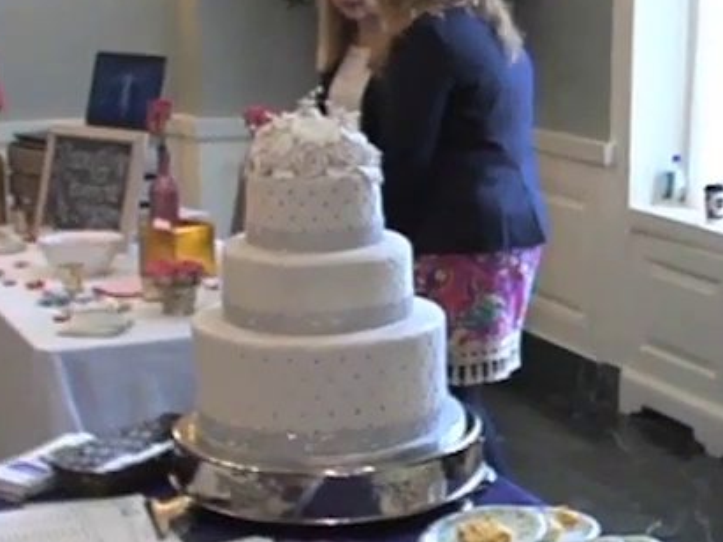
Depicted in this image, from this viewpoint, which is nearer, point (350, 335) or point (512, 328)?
point (350, 335)

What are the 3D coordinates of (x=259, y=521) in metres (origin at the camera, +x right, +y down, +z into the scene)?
(-0.12, 0.30, 1.92)

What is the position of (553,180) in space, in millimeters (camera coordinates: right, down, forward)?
(651, -307, 5357)

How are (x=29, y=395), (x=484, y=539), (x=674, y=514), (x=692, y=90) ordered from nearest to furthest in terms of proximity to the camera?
(x=484, y=539)
(x=29, y=395)
(x=674, y=514)
(x=692, y=90)

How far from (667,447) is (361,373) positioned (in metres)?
2.89

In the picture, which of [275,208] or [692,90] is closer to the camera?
[275,208]

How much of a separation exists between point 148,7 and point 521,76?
290cm

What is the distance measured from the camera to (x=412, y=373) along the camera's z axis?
194 centimetres

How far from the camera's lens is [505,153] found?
330 cm

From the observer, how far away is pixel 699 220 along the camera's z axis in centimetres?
462

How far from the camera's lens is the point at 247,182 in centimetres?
206

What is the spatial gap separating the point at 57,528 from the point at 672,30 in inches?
132

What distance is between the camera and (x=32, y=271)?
3.53 meters

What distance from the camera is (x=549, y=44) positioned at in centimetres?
542

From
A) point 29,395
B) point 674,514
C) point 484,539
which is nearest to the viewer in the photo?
point 484,539

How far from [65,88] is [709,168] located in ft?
7.83

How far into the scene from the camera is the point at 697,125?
484 cm

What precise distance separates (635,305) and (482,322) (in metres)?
1.68

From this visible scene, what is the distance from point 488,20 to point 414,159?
1.10 feet

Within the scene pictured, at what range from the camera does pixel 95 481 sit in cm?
210

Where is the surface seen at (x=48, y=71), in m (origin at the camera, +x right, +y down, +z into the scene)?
(-1.09, -0.70, 5.84)

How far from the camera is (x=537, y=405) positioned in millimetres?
5136

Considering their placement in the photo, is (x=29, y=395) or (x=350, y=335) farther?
(x=29, y=395)
